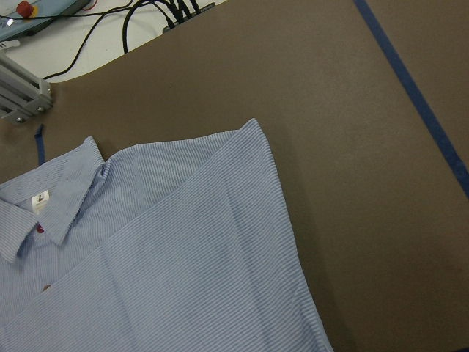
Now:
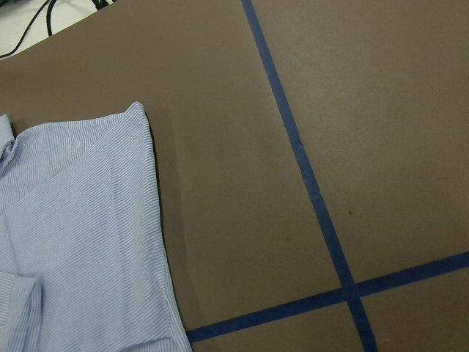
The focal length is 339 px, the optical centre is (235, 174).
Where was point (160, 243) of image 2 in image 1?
[305, 278]
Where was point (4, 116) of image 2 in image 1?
[90, 138]
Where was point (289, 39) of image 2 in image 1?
[422, 45]
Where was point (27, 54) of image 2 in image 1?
[103, 72]
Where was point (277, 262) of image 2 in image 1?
[453, 298]
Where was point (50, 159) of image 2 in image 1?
[150, 184]
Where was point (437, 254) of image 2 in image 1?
out of view
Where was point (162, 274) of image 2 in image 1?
[314, 315]
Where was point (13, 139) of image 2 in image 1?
[104, 163]
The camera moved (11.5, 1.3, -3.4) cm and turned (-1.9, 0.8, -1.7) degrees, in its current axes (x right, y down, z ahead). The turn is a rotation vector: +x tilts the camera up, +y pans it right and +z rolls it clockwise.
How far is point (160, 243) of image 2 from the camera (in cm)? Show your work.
Match in image 1: (305, 278)
Lens distortion: small
Without the rotation = (305, 278) rotated by (1.9, -0.8, 1.7) degrees = (297, 267)
Parallax in x = 297 - 160 = 137 px
Pixels from centre = 297 - 235 = 62 px
Depth = (focal length · move right - pixels from centre · move ahead) / parallax = (339 · 11.5 - 62 · (-3.4)) / 137 = (3898.5 - (-210.8)) / 137 = 4109.3 / 137 = 30.0 cm
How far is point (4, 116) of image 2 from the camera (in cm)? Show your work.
Match in image 1: (90, 138)
Lens distortion: small
Without the rotation = (90, 138) rotated by (1.9, -0.8, 1.7) degrees = (85, 122)
Parallax in x = 85 - 4 = 81 px
Pixels from centre = 85 - 235 = -150 px
Depth = (focal length · move right - pixels from centre · move ahead) / parallax = (339 · 11.5 - (-150) · (-3.4)) / 81 = (3898.5 - 510) / 81 = 3388.5 / 81 = 41.8 cm
